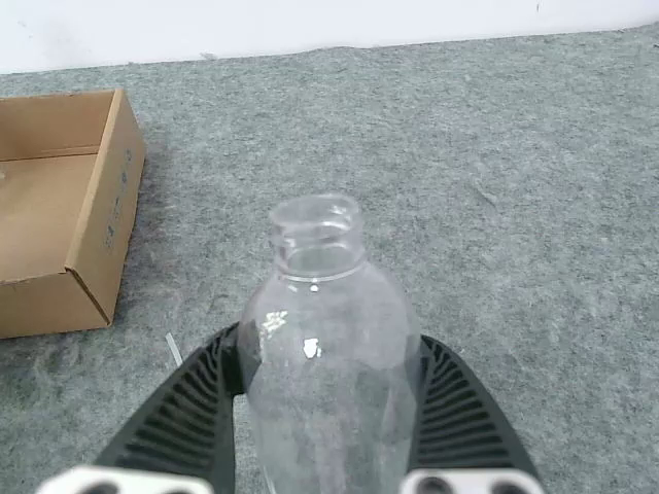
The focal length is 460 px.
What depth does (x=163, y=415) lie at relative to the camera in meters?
0.092

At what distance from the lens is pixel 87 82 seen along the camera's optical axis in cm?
43.4

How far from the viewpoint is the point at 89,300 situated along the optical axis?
23.6 centimetres

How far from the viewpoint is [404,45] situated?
1.601 ft

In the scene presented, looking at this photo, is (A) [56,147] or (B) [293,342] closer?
(B) [293,342]

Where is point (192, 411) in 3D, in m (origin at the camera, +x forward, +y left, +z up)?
(0.096, 0.030, -0.034)

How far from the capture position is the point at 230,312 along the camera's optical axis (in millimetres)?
268

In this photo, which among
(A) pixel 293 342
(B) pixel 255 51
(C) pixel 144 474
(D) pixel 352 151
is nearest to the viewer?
(C) pixel 144 474

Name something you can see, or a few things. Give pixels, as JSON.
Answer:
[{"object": "clear open-necked bottle", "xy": [324, 329]}]

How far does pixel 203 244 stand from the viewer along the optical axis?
0.991 ft

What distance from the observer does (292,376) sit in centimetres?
10.8

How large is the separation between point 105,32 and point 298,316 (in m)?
0.438

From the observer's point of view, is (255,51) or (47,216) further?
(255,51)

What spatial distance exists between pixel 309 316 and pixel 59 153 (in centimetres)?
32.6

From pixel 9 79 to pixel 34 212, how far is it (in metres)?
0.208

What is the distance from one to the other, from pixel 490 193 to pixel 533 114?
0.119 m

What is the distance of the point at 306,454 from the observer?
0.116 m

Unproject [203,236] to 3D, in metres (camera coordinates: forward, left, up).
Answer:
(0.306, 0.090, 0.008)
